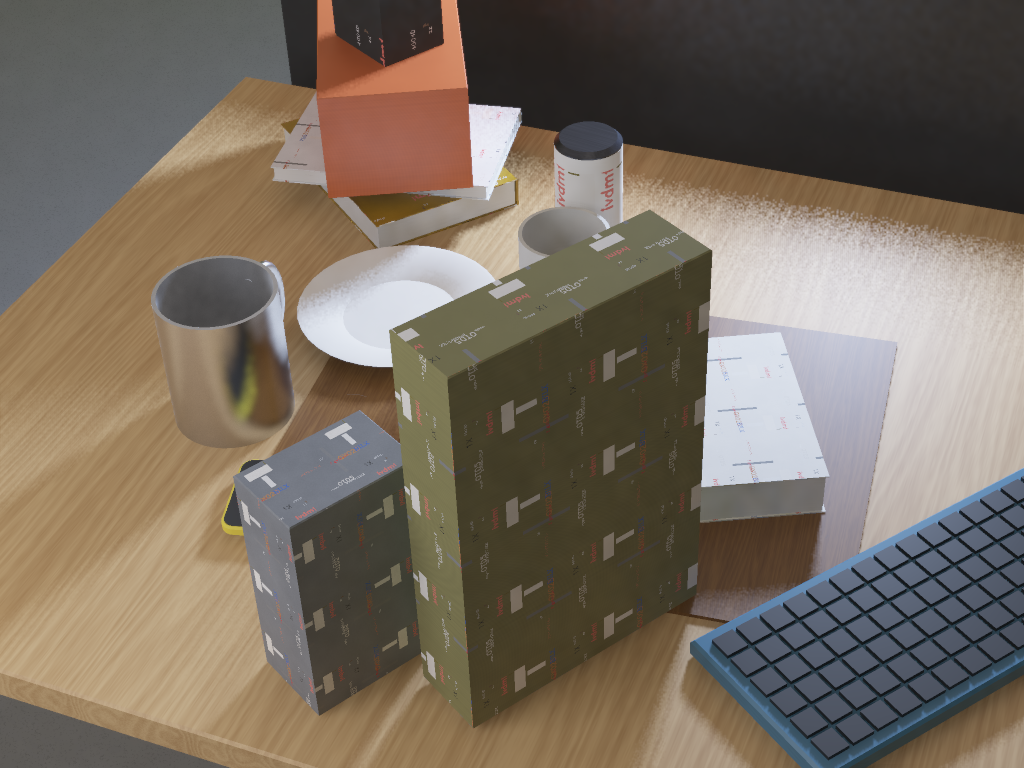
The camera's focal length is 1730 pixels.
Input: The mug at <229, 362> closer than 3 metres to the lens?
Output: Yes.
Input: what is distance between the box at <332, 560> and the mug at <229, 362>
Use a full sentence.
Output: The actual distance between the box at <332, 560> and the mug at <229, 362> is close to 0.26 metres.
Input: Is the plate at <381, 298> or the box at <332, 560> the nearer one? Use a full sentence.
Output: Comparing the plate at <381, 298> and the box at <332, 560>, the smaller distance from the camera belongs to the box.
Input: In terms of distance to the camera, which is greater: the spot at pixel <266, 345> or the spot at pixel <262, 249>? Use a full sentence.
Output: Of the spot at pixel <266, 345> and the spot at pixel <262, 249>, the camera is farther from the spot at pixel <262, 249>.
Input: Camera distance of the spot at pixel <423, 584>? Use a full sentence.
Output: From the viewpoint of this photo, the spot at pixel <423, 584> is 1.02 metres away.
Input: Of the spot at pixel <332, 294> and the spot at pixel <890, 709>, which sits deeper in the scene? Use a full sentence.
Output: Of the spot at pixel <332, 294> and the spot at pixel <890, 709>, the camera is farther from the spot at pixel <332, 294>.
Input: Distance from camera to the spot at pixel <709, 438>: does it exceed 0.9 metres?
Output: Yes.
